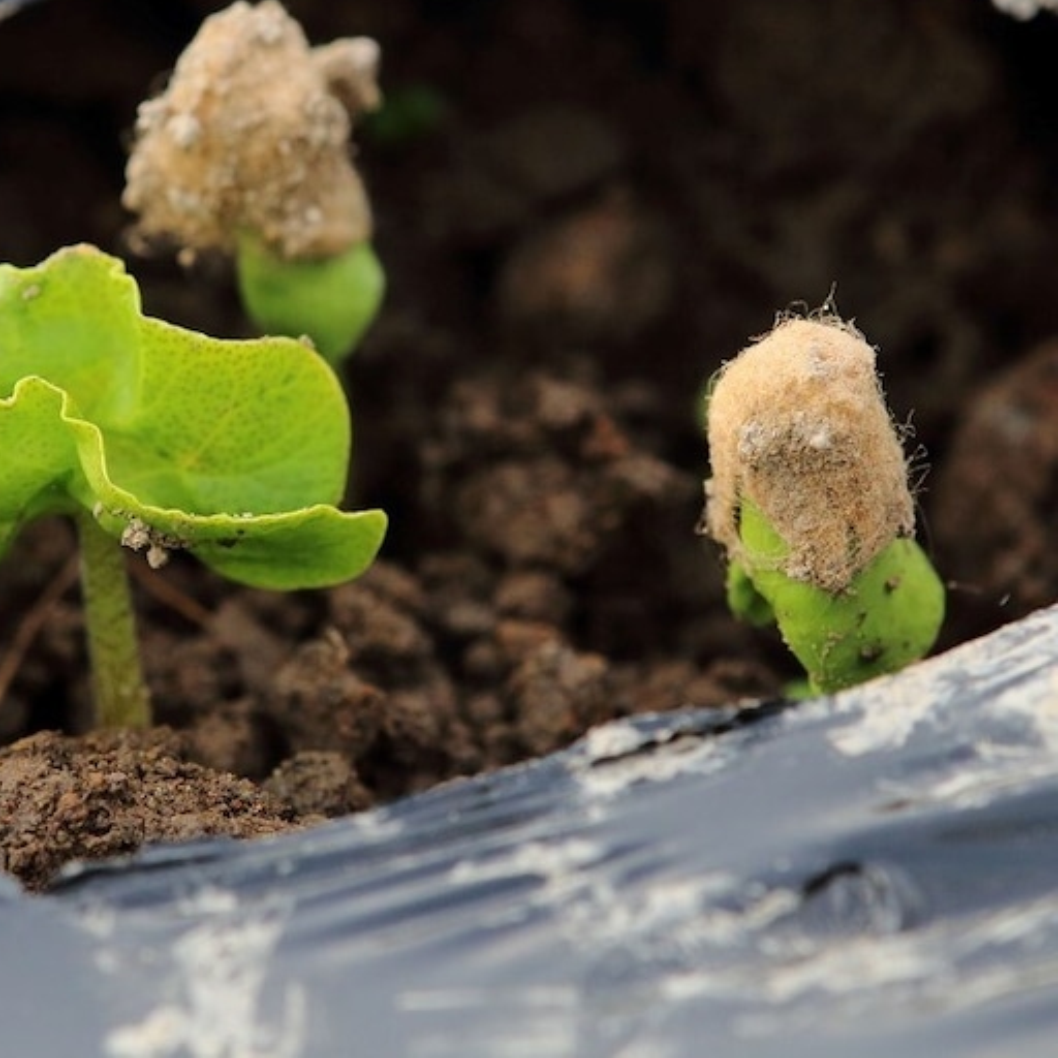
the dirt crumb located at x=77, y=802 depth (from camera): 15.2 cm
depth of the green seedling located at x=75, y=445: 15.6 cm
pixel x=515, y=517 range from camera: 19.7 cm
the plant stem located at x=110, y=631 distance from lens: 17.1 cm
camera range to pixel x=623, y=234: 22.3 cm
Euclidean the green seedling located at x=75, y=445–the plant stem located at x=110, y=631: 1.8 cm
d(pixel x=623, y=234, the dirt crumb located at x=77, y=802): 8.5 cm
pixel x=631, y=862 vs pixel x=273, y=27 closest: Pixel x=631, y=862
